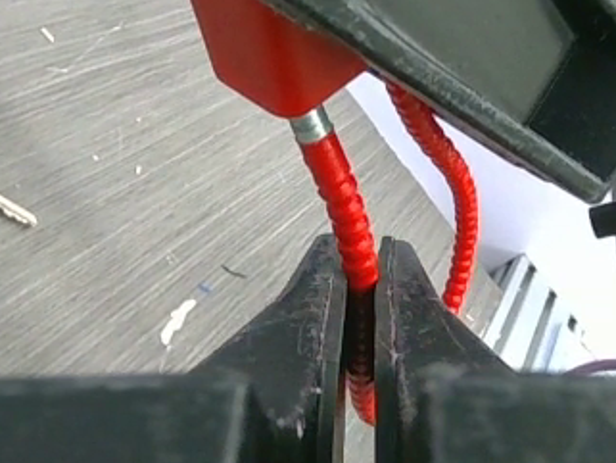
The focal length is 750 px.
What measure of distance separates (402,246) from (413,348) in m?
0.05

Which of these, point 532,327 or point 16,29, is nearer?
point 16,29

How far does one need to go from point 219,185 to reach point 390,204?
0.530ft

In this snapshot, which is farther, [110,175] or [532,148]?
[110,175]

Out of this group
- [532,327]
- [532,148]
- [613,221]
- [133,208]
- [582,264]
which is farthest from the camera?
[582,264]

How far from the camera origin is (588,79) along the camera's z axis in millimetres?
110

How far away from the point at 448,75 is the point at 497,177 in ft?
1.86

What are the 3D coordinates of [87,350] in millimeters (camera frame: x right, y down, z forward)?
(-93, 50, 333)

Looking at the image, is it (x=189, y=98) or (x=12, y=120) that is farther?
(x=189, y=98)

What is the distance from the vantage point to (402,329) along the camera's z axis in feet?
0.32

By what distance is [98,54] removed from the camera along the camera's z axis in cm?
42.4

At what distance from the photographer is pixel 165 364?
0.36 m

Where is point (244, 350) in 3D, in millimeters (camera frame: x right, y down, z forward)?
(-7, 14, 90)

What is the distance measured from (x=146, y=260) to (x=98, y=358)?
6.0 centimetres

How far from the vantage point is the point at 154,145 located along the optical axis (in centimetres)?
41.9

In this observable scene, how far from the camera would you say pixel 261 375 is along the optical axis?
8.2 centimetres

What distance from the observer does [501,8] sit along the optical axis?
9.1cm

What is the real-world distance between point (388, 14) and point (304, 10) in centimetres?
1.3

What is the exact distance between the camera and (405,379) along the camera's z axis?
79mm

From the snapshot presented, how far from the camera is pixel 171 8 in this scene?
1.609 ft

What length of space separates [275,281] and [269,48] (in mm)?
349

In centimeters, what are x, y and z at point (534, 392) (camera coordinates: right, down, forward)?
(1.0, 0.7, 3.4)

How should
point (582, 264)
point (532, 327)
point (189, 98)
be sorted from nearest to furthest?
point (189, 98)
point (532, 327)
point (582, 264)
